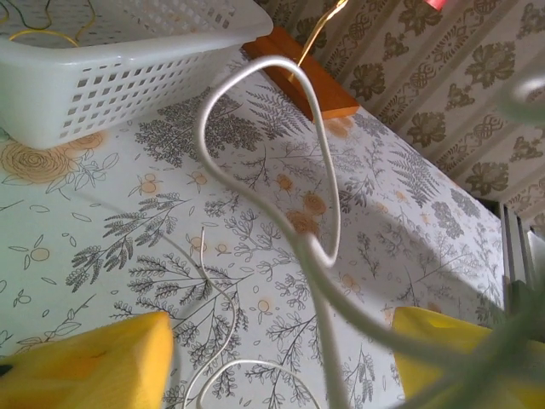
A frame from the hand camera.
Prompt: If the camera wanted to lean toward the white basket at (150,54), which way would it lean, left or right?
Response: Left

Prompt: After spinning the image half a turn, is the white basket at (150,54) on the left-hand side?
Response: No

